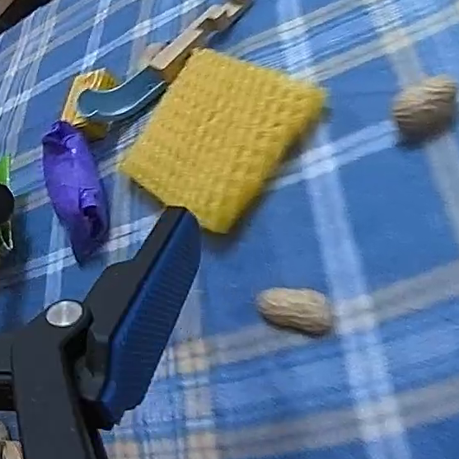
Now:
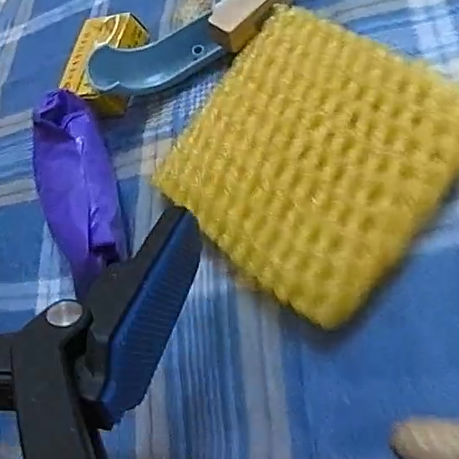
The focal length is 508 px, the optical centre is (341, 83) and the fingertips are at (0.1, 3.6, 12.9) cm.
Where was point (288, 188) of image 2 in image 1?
[194, 154]
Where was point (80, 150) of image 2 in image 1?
[74, 156]
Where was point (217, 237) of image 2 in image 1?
[155, 190]
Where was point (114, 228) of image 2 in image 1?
[96, 198]
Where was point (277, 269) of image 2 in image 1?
[186, 201]
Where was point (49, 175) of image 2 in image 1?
[55, 175]
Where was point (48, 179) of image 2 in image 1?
[54, 178]
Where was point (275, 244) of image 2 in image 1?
[186, 187]
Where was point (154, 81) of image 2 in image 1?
[122, 110]
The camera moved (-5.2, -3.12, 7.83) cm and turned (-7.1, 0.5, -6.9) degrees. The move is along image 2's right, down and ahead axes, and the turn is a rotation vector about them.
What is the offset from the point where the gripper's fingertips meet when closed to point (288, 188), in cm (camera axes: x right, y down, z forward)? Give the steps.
Match in image 1: (194, 154)
Lens distortion: small
With the camera's turn undone = (194, 154) rotated by (7.1, -0.5, 6.9) degrees = (187, 73)
Shift in y = 73 − 188 = -115 px
Pixels from centre = 73 − 83 = -10 px
Depth = (focal length × move down − pixels from centre × move ahead) / shift = (508 × (-3.12) − (-10) × 7.83) / (-115) = (-1584.96 − (-78.3)) / (-115) = -1506.66 / (-115) = 13.1 cm
Right of the camera = (x − centre x) × depth / focal length = (288 − 341) × 13.1 / 508 = -1.4 cm
Down from the camera = (y − centre y) × depth / focal length = (188 − 83) × 13.1 / 508 = 2.7 cm
Offset = (right, down, depth) − fingertips = (-1.4, 2.7, 13.1) − (0.1, 3.6, 12.9) = (-1.5, -0.9, 0.2) cm
Is that point where the fingertips would close? yes
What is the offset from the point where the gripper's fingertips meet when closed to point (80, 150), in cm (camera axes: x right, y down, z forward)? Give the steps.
Match in image 1: (74, 156)
Lens distortion: noticeable, but triangulation still works here
With the camera's turn undone = (74, 156) rotated by (7.1, -0.5, 6.9) degrees = (67, 60)
Shift in y = 60 − 150 = -90 px
Pixels from centre = 60 − 83 = -23 px
Depth = (focal length × move down − pixels from centre × move ahead) / shift = (508 × (-3.12) − (-23) × 7.83) / (-90) = (-1584.96 − (-180.09)) / (-90) = -1404.87 / (-90) = 15.6 cm
Right of the camera ≈ -8.9 cm
Down from the camera ≈ 2.3 cm
Offset = (right, down, depth) − fingertips = (-8.9, 2.3, 15.6) − (0.1, 3.6, 12.9) = (-9.0, -1.3, 2.7) cm
Is that point where the fingertips would close? no
